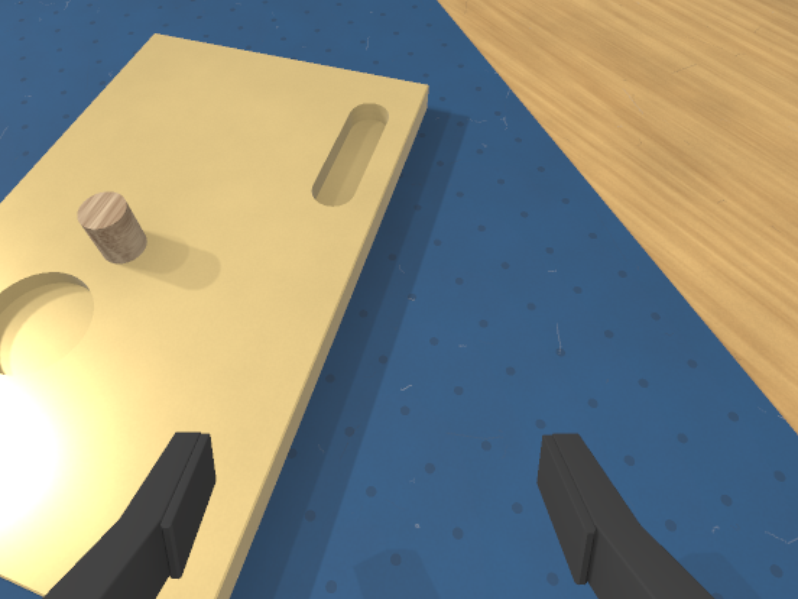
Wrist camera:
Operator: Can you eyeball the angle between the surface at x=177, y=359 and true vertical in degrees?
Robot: 90
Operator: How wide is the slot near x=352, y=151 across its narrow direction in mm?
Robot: 16
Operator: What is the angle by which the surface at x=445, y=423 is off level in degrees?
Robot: 0
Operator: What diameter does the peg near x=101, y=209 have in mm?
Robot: 15
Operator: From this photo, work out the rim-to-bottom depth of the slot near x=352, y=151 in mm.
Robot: 8
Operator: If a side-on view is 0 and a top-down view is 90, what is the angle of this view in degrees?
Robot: 59
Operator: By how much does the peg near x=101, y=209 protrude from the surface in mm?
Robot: 18
